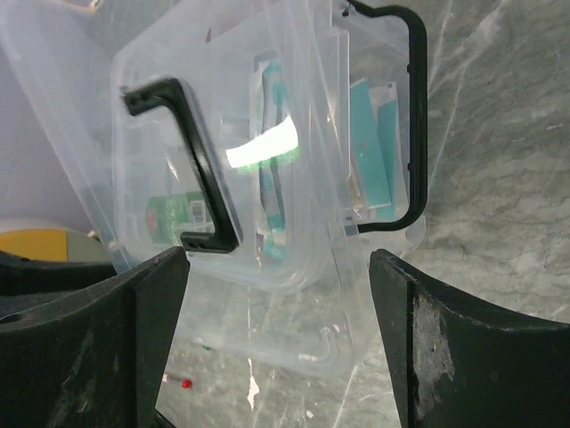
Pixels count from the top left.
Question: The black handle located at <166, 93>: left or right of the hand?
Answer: Left.

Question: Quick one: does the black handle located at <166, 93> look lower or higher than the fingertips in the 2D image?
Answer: In the 2D image, the black handle located at <166, 93> appears higher than the fingertips.

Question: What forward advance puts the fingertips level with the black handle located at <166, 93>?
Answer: Around 109 millimeters forward.

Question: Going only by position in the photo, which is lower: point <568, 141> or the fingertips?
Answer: In the photo, the fingertips appear lower than point <568, 141>.

